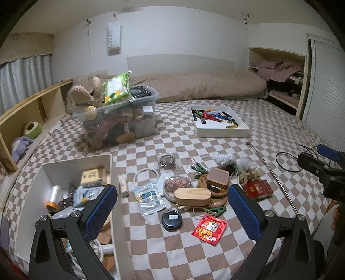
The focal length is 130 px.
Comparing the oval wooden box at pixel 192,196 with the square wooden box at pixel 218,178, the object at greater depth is the square wooden box.
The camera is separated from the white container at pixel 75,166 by 314 millimeters.
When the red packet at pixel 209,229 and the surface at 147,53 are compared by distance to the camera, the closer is the red packet at pixel 209,229.
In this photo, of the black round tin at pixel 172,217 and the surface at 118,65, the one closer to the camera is the black round tin at pixel 172,217.
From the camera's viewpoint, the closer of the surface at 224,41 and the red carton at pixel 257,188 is the red carton at pixel 257,188.
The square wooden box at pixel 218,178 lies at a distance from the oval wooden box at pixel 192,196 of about 106 millimeters.
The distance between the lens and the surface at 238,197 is 88 millimeters.
